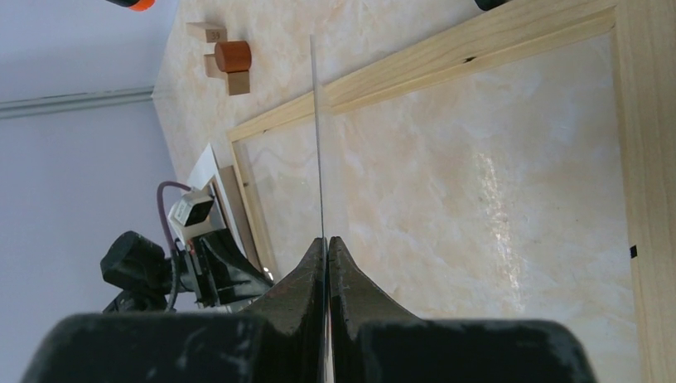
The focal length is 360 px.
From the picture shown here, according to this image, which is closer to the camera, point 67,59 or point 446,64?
point 446,64

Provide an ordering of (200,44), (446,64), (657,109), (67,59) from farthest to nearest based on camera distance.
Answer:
(67,59), (200,44), (446,64), (657,109)

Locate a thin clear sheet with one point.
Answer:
(319, 120)

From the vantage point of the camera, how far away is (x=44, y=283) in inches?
32.99

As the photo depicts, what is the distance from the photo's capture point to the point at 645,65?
0.12 metres

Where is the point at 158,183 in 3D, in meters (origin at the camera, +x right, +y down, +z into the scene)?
(-0.492, -0.021, 0.978)

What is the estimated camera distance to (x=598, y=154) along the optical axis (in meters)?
0.14

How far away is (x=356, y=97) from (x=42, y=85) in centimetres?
85.5

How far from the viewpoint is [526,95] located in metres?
0.16

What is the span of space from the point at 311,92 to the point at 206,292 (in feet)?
1.07

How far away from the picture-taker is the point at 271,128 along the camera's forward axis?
383mm

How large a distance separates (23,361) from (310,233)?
89.0 centimetres

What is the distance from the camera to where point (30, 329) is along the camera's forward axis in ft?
2.69

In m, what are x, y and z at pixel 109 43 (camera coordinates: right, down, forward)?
(-0.423, -0.274, 0.658)

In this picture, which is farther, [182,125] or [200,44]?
[182,125]

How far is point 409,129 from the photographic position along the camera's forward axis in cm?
21.9

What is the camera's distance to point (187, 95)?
25.01 inches

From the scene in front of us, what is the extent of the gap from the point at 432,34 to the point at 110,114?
99.1 cm
